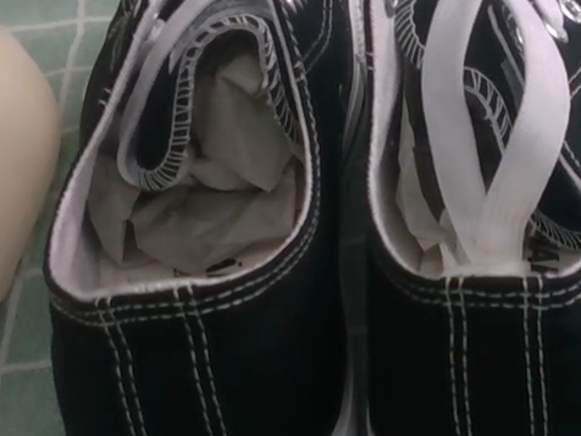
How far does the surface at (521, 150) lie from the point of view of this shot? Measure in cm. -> Depth: 20.3 cm.
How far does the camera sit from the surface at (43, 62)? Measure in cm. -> 46.2 cm or so.
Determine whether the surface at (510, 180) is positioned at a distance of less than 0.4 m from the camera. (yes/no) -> yes
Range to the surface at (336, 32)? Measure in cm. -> Estimated at 28.5 cm.
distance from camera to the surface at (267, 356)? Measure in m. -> The camera is 0.220 m from the surface at (267, 356).
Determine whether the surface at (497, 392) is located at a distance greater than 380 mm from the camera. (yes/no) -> no
